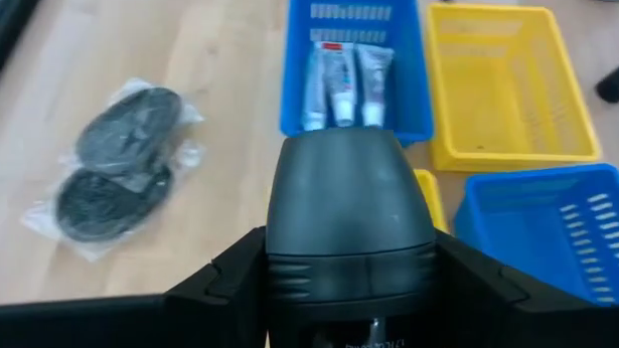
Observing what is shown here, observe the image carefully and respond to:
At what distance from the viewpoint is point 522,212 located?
27.1cm

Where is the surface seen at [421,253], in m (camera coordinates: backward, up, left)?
(-0.072, -0.018, -0.025)

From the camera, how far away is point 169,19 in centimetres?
35.5

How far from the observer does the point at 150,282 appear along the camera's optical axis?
250 millimetres

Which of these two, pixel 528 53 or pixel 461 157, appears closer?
pixel 461 157

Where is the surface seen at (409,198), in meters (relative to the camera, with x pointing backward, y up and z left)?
(-0.075, -0.006, -0.023)

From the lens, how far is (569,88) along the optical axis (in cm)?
25.6

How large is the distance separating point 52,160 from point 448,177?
350 millimetres

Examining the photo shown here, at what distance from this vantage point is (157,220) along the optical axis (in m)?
0.269

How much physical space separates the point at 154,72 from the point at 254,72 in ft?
0.325

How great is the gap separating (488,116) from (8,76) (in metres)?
0.468

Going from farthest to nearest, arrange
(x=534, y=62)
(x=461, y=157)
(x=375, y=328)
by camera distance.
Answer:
(x=534, y=62)
(x=461, y=157)
(x=375, y=328)

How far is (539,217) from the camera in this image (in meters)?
0.268

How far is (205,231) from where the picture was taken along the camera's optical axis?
26.6cm

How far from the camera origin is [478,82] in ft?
1.061

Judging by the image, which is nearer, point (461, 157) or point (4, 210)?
point (461, 157)

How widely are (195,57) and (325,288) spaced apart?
1.069 ft
